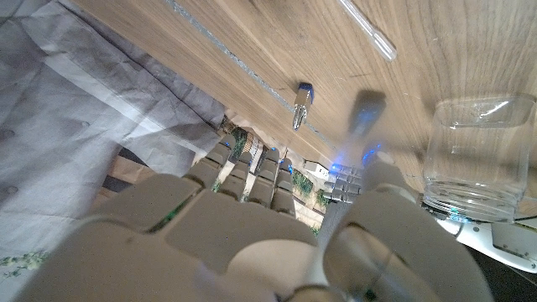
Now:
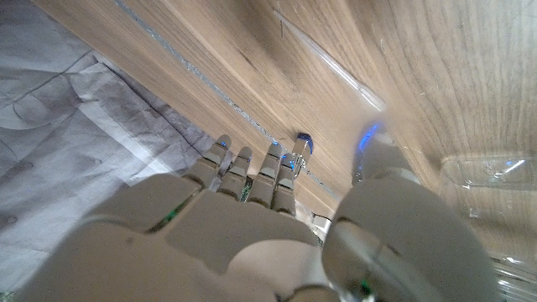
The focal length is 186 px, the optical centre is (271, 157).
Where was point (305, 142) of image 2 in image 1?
[307, 92]
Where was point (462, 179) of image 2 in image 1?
[451, 121]
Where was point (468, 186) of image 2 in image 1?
[454, 127]
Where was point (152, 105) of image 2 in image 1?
[130, 55]
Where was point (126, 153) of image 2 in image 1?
[113, 113]
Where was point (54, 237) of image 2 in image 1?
[61, 202]
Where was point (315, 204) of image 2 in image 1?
[307, 150]
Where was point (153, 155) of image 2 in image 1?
[143, 113]
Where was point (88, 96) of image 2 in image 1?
[52, 48]
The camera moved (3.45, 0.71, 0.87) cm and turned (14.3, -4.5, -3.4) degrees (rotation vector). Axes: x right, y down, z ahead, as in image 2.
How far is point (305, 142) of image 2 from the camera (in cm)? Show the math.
Match in image 1: (307, 92)
Lens distortion: small
With the camera's turn undone = (307, 92) rotated by (-14.3, 4.5, 3.4) degrees = (323, 143)
Disparity in x = 323 - 305 = 18 px
Pixels from centre = 323 - 271 = 52 px
Depth = (focal length * move right - pixels from centre * move ahead) / disparity = (186 * 3.45 - 52 * 0.87) / 18 = (641.7 - 45.24) / 18 = 596.46 / 18 = 33.1 cm
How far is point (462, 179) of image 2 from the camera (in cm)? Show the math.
Match in image 1: (451, 121)
Lens distortion: small
With the camera's turn undone = (451, 121) rotated by (-14.3, 4.5, 3.4) degrees = (480, 179)
Disparity in x = 480 - 462 = 18 px
Pixels from centre = 480 - 271 = 209 px
Depth = (focal length * move right - pixels from centre * move ahead) / disparity = (186 * 3.45 - 209 * 0.87) / 18 = (641.7 - 181.83) / 18 = 459.87 / 18 = 25.5 cm
